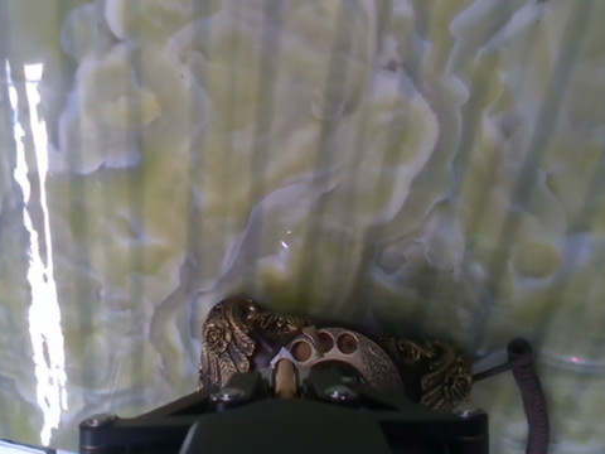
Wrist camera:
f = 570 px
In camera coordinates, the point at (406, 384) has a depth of 361mm.
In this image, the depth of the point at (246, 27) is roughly 317mm.
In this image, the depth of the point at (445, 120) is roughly 329mm.
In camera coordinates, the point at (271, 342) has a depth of 369mm.
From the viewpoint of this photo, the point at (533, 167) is 336mm away.
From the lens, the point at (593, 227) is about 349mm away.
